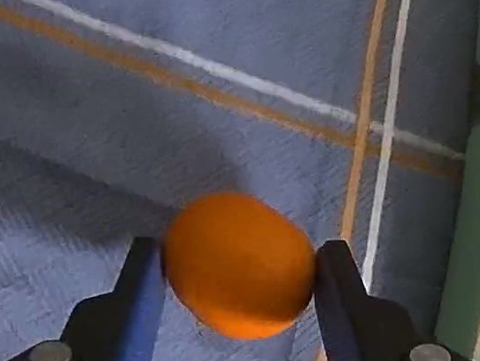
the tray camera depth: 15.7 cm
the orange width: 3.4 cm
